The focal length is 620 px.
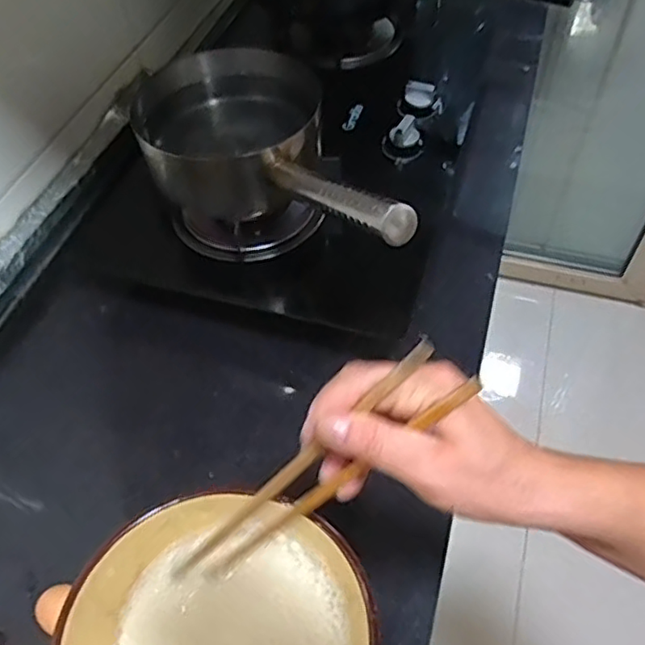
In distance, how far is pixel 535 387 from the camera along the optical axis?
185.8 centimetres

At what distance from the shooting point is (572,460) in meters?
0.318

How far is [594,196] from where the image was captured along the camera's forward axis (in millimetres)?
1500

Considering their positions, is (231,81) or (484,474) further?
(231,81)

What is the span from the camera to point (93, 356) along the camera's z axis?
732mm

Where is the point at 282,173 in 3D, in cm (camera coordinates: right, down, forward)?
(-3.9, -14.5, 61.0)

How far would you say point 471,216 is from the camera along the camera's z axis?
88.3 cm

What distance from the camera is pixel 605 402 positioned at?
1.813 m

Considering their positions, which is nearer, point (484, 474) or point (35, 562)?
point (484, 474)

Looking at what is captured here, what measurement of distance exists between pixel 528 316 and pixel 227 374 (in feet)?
4.039

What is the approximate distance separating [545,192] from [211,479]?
3.954ft

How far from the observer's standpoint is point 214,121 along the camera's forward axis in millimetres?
696

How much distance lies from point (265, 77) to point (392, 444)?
545 mm

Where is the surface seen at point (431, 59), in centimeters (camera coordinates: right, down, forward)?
(23.6, -57.0, 134.6)

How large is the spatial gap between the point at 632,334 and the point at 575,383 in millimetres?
226

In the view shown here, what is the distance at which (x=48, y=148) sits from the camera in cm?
78.4

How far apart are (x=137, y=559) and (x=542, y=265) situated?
143.5 cm

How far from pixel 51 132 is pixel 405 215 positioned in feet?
1.788

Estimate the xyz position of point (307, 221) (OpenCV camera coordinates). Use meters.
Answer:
(-0.016, -0.113, 0.696)

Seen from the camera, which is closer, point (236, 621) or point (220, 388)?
point (236, 621)

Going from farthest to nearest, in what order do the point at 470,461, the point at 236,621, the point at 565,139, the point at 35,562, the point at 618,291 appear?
the point at 618,291, the point at 565,139, the point at 35,562, the point at 236,621, the point at 470,461

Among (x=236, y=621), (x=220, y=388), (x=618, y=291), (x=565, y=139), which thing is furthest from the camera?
(x=618, y=291)

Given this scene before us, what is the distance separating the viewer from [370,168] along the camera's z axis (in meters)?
0.846
